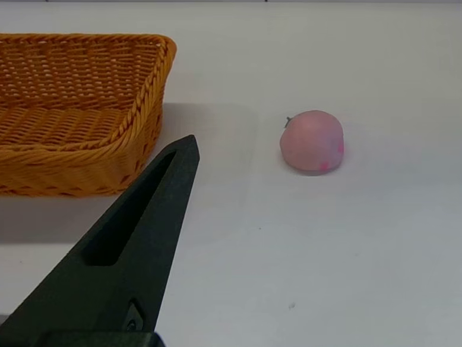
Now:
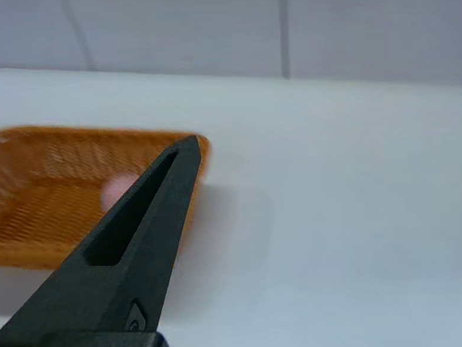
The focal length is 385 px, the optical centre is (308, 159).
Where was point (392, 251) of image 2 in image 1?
[390, 158]
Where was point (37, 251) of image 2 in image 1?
out of view
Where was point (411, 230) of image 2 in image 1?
[411, 137]
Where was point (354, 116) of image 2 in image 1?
[341, 35]
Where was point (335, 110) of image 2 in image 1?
[319, 30]
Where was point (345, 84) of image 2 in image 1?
[330, 7]
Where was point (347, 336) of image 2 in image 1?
[341, 245]
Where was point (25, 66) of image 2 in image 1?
out of view
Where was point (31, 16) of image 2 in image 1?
out of view
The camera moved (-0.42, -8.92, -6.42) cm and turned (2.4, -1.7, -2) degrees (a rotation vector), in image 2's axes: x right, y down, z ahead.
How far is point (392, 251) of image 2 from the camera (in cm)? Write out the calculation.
Match in image 1: (390, 158)
Lens distortion: small
Corrected for the turn = (390, 158) rotated by (-2.4, 1.7, 2) degrees = (402, 177)
Disparity in y = 177 − 251 = -74 px
Pixels from centre = 177 − 159 = 18 px
Depth = (focal length × move down − pixels from centre × move ahead) ÷ disparity = (385 × (-8.92) − 18 × (-6.42)) ÷ (-74) = (-3434.2 − (-115.56)) ÷ (-74) = -3318.64 ÷ (-74) = 44.8 cm
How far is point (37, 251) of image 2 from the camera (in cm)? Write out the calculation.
Match in image 1: out of view, so can't triangulate
Depth by eye ≈ 36.7 cm
